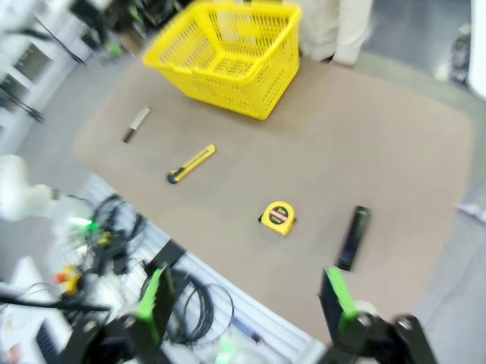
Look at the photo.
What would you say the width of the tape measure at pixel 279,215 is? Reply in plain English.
About 6.0 centimetres across.
